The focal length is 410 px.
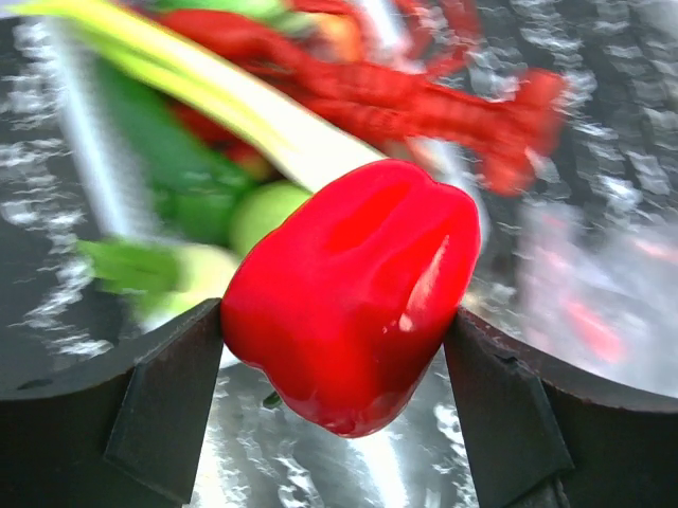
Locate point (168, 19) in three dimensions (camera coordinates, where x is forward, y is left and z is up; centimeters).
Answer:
(28.8, 12.1, 16.8)

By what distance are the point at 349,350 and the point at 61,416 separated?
74 millimetres

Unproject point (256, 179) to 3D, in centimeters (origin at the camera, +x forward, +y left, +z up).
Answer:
(34.1, 6.9, 6.5)

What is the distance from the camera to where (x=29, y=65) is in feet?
1.287

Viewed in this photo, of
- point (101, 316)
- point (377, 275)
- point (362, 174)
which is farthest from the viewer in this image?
point (101, 316)

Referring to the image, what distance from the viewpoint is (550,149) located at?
49.3 centimetres

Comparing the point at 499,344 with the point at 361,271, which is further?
the point at 361,271

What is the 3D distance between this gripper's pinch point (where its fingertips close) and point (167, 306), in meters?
0.154

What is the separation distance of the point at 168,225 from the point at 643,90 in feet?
1.991

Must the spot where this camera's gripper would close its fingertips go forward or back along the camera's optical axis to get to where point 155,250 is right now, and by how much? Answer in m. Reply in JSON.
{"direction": "forward", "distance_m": 0.094}

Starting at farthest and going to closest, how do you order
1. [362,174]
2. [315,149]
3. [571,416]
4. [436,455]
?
[436,455]
[315,149]
[362,174]
[571,416]

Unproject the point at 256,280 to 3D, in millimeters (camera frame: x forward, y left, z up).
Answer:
(128, 26, -7)

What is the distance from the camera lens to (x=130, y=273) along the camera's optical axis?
0.759ft

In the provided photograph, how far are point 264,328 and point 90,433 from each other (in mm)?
64

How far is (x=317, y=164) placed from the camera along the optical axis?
28.0 centimetres

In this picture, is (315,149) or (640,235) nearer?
(315,149)

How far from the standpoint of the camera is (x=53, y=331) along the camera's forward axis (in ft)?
1.176

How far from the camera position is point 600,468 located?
59mm

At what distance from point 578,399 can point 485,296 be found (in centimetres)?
40.0

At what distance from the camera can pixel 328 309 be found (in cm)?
11.9

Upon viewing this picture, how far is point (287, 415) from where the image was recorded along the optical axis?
1.263 ft

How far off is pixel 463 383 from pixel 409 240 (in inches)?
1.74

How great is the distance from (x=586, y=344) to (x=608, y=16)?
1.438 feet

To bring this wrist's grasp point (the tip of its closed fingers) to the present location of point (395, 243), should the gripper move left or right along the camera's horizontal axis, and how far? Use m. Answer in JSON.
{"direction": "right", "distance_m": 0.019}

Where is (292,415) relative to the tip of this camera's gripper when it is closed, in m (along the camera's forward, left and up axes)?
(0.237, 0.043, -0.129)

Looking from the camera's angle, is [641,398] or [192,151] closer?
[641,398]

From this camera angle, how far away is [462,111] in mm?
288
